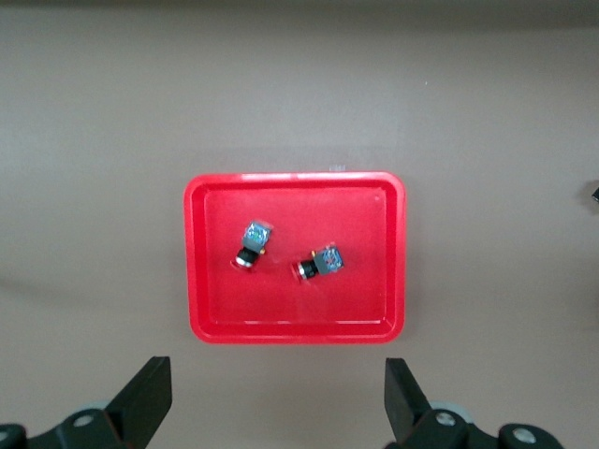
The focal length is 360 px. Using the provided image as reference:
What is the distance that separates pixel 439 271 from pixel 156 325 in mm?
482

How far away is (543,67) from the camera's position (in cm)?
54.0

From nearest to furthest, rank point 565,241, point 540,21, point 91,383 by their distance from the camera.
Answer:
point 540,21 < point 565,241 < point 91,383

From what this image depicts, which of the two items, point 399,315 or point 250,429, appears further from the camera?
point 250,429

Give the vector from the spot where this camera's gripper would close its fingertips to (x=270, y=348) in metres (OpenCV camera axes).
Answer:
(-0.043, 0.142, 0.452)

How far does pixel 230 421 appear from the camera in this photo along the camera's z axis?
25.08 inches

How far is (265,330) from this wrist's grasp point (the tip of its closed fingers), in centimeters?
44.0

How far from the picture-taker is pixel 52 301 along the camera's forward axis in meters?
0.61

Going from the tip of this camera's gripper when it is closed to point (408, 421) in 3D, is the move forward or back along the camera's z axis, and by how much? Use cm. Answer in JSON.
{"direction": "back", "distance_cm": 4.7}

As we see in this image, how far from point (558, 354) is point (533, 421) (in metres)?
0.12

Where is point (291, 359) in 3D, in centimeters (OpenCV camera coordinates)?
(-1.9, 22.4, 61.9)

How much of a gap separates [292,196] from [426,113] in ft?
0.80

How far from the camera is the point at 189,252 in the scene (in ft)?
1.83

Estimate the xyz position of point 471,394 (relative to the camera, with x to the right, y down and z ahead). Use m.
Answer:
(0.289, 0.284, 0.616)

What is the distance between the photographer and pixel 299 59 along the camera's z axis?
54.9 centimetres

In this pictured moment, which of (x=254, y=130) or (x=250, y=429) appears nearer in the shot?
(x=254, y=130)

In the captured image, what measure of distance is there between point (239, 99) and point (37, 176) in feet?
1.16

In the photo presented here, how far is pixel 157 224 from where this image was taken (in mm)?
591

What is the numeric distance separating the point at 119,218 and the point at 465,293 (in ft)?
1.91

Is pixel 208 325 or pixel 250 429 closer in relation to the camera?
pixel 208 325

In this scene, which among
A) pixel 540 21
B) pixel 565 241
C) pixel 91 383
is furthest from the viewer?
pixel 91 383

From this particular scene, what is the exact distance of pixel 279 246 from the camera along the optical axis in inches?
23.17

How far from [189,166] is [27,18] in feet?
1.08

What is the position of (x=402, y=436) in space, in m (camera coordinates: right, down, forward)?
(0.032, 0.066, 0.115)

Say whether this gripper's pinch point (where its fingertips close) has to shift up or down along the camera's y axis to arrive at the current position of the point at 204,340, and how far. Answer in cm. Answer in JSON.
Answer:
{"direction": "down", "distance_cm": 11.5}

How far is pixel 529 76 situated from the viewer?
0.54 metres

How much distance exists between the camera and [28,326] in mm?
623
